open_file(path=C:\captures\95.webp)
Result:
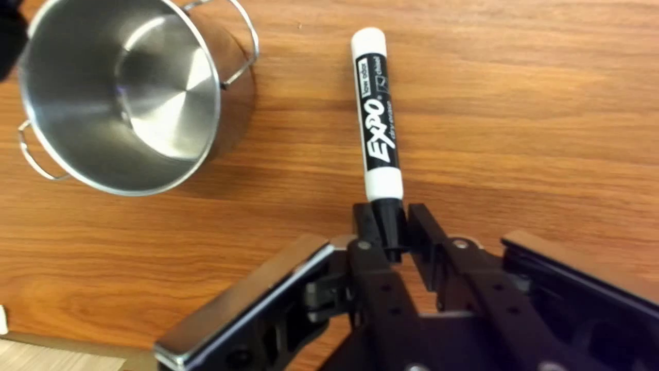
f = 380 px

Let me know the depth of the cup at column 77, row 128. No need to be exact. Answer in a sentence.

The photo places the cup at column 77, row 128 at a depth of 20 cm.

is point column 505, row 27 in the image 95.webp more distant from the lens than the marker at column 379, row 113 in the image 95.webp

yep

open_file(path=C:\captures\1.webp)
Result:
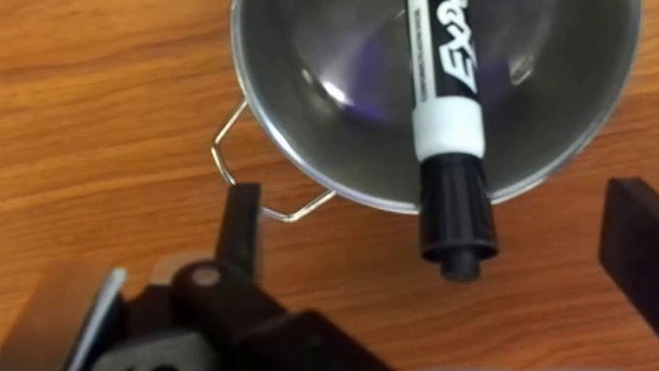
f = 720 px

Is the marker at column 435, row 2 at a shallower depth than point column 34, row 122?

yep

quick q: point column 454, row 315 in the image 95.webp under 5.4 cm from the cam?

nope

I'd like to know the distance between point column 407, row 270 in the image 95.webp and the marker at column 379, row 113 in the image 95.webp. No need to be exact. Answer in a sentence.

Point column 407, row 270 in the image 95.webp and the marker at column 379, row 113 in the image 95.webp are 12 cm apart.

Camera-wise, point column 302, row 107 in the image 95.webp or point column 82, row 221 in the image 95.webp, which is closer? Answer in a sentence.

Checking point column 302, row 107 in the image 95.webp against point column 82, row 221 in the image 95.webp, the one with less depth is point column 302, row 107 in the image 95.webp.

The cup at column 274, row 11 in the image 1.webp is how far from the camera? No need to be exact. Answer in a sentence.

The camera is separated from the cup at column 274, row 11 in the image 1.webp by 22 cm.

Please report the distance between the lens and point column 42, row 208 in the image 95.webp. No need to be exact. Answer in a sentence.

The z-distance from the camera to point column 42, row 208 in the image 95.webp is 28 cm.

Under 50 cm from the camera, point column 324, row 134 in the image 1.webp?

yep

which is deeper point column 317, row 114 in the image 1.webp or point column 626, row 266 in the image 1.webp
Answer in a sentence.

Out of point column 317, row 114 in the image 1.webp and point column 626, row 266 in the image 1.webp, the one further from the camera is point column 317, row 114 in the image 1.webp.

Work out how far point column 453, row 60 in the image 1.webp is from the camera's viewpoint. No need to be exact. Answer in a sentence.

Seen from the camera, point column 453, row 60 in the image 1.webp lies at a depth of 17 cm.

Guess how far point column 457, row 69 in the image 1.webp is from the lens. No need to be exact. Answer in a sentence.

The estimated depth of point column 457, row 69 in the image 1.webp from the camera is 17 cm.

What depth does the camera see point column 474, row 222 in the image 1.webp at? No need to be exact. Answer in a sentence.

The photo places point column 474, row 222 in the image 1.webp at a depth of 15 cm.

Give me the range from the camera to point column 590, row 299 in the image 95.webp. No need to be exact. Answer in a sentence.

Relative to the camera, point column 590, row 299 in the image 95.webp sits at a depth of 10 cm.

